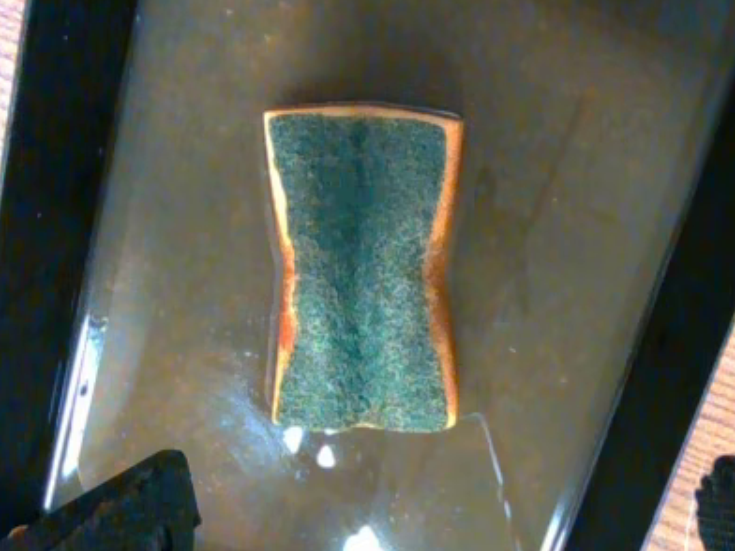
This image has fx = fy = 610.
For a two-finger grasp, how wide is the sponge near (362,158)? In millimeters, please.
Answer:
45 mm
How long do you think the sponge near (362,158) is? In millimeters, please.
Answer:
91 mm
